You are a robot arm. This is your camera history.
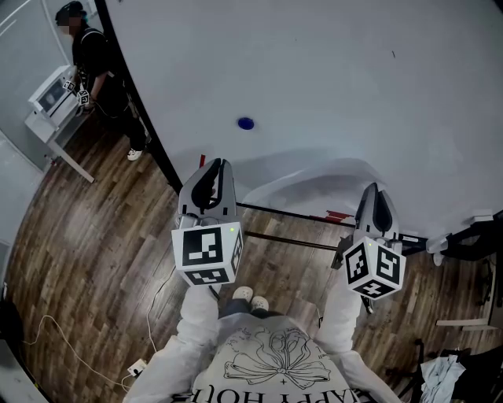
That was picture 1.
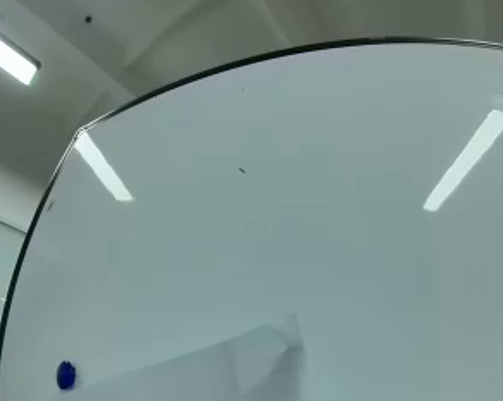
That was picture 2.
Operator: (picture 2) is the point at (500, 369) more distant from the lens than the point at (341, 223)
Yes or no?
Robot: no
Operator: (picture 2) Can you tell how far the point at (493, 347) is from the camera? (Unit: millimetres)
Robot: 103 millimeters
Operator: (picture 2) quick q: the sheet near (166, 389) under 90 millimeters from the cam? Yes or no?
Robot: no
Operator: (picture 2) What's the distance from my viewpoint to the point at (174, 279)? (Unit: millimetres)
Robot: 227 millimeters
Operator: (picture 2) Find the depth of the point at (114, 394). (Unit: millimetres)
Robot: 167 millimeters
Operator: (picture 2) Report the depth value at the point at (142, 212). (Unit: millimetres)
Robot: 306 millimeters
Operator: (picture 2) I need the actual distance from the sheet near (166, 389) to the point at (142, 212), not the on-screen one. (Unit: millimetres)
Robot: 202 millimeters
